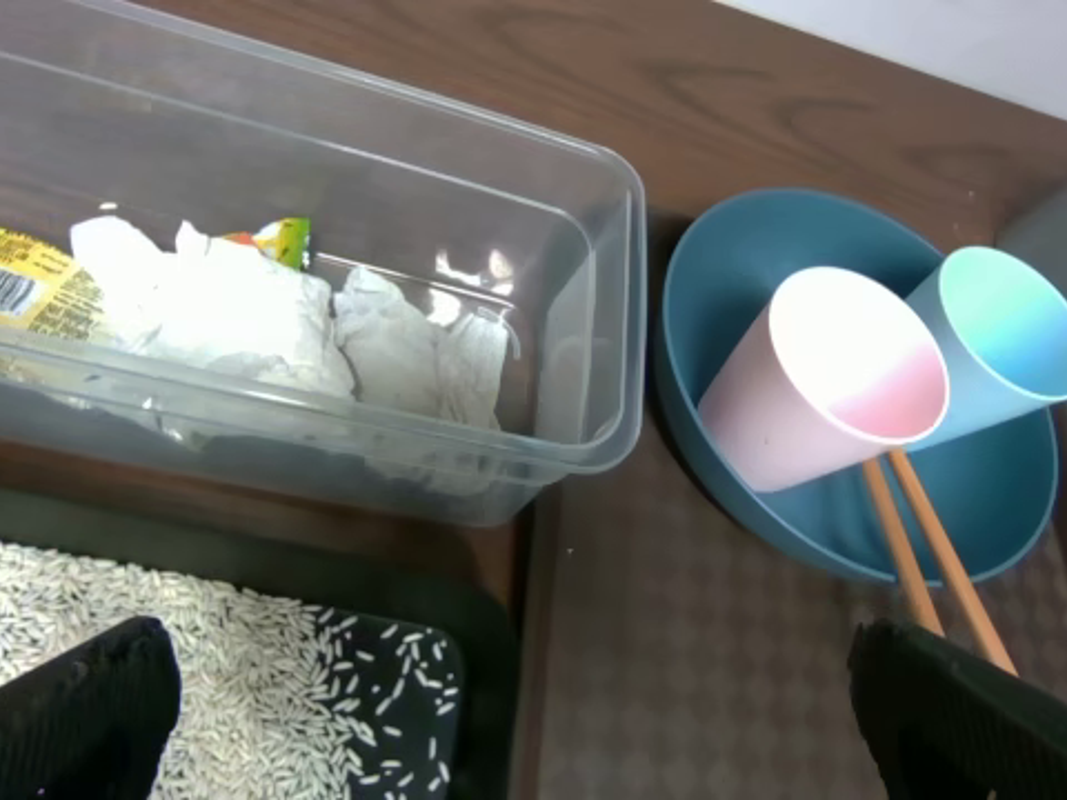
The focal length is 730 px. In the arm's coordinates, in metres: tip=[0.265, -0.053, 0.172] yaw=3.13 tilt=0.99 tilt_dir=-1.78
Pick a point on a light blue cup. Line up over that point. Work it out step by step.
Light blue cup: at (1003, 321)
Where the gripper would land: (360, 739)
Offset right in the picture ≈ 0.268 m
Offset up in the picture ≈ 0.177 m
Picture right, in the arm's axes = (cos(yaw), sin(yaw)) = (cos(3.13), sin(3.13)) = (-1.000, 0.012)
Picture up, in the arm's axes = (-sin(yaw), cos(yaw)) = (-0.012, -1.000)
Move = offset right * picture right + offset up * picture up = 0.268 * (-1.000, 0.012) + 0.177 * (-0.012, -1.000) = (-0.270, -0.174) m
Goal = tip + move = (0.265, -0.053) + (-0.270, -0.174) = (-0.005, -0.227) m
Distance to move = sqrt((-0.270)^2 + (-0.174)^2) = 0.321 m
Lined up before the move (within 0.02 m)? 0.321 >= 0.02, so no
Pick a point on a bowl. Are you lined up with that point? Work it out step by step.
Bowl: at (776, 232)
Where the gripper would land: (360, 739)
Offset right in the picture ≈ 0.186 m
Offset up in the picture ≈ 0.242 m
Picture right, in the arm's axes = (cos(yaw), sin(yaw)) = (cos(3.13), sin(3.13)) = (-1.000, 0.012)
Picture up, in the arm's axes = (-sin(yaw), cos(yaw)) = (-0.012, -1.000)
Move = offset right * picture right + offset up * picture up = 0.186 * (-1.000, 0.012) + 0.242 * (-0.012, -1.000) = (-0.189, -0.240) m
Goal = tip + move = (0.265, -0.053) + (-0.189, -0.240) = (0.076, -0.293) m
Distance to move = sqrt((-0.189)^2 + (-0.240)^2) = 0.305 m
Lined up (within 0.02 m)? 0.305 >= 0.02, so no
